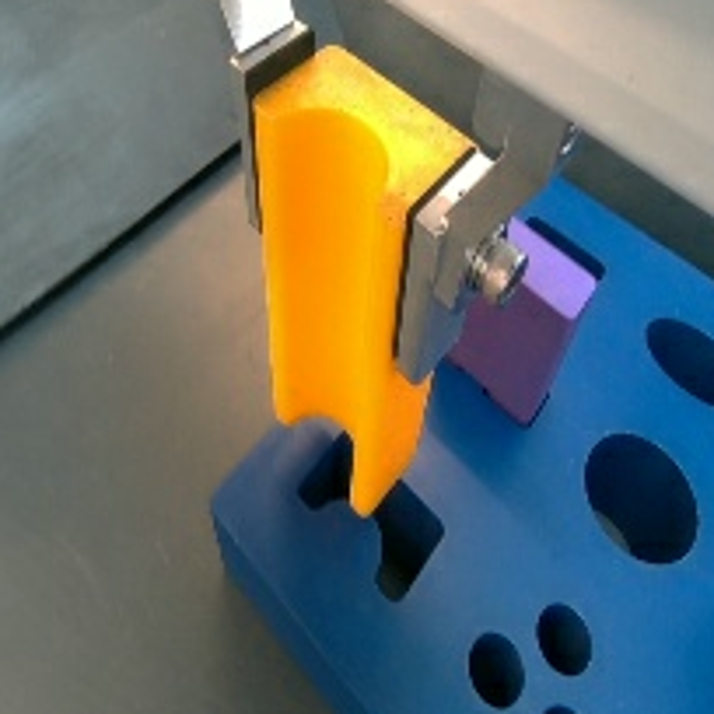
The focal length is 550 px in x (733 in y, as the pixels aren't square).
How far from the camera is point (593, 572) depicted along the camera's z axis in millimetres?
204

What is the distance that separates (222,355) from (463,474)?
0.146 m

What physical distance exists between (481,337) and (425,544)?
6.8 centimetres

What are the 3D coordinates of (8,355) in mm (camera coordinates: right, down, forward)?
(-192, -1, 288)

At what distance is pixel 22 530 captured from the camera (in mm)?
244

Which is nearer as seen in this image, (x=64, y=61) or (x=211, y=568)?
(x=211, y=568)

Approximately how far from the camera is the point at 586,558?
0.207 metres

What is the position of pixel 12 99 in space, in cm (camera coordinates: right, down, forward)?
(-19.4, -10.9, 29.6)

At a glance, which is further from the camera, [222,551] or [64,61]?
[64,61]

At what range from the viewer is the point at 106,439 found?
0.885 ft

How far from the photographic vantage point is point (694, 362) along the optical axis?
27.2cm

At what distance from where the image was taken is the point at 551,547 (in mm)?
208

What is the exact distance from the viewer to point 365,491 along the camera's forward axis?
0.181 m

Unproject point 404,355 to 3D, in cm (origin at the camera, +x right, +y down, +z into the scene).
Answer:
(1.2, 0.0, 13.6)

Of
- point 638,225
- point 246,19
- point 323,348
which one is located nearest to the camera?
point 246,19

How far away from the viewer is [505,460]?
8.82 inches

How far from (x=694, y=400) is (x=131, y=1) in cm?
35.5

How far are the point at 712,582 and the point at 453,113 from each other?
28.4 centimetres

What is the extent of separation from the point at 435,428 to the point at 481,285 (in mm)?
120

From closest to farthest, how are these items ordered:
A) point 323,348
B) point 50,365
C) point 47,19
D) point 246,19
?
1. point 246,19
2. point 323,348
3. point 50,365
4. point 47,19

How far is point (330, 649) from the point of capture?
0.184 meters

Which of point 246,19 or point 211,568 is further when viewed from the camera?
point 211,568

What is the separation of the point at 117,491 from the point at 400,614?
0.487 feet
